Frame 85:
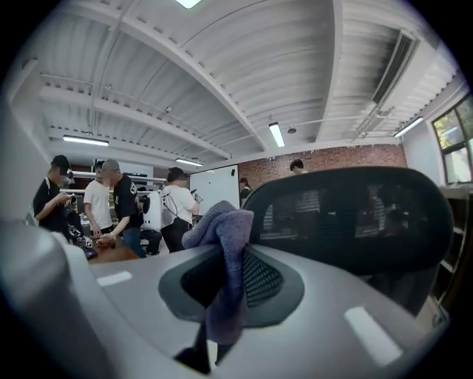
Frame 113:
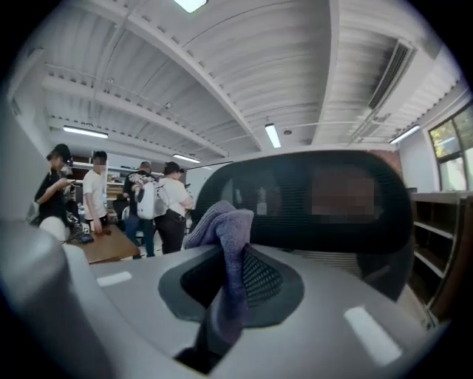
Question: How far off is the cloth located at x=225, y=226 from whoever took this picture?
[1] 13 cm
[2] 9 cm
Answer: 2

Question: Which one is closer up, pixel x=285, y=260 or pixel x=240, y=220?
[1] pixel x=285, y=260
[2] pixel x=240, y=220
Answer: 1

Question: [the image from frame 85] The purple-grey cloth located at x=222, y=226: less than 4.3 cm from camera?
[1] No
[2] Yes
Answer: 1

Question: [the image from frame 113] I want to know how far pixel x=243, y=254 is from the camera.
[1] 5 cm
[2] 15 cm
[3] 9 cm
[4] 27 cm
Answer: 3

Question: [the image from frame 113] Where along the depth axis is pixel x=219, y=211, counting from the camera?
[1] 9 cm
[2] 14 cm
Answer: 1

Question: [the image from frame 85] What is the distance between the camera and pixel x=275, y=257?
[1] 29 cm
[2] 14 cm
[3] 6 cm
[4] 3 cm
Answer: 3

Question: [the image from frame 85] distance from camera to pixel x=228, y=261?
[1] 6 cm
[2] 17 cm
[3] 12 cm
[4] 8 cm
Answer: 4

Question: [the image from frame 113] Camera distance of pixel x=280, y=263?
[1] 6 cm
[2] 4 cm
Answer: 1

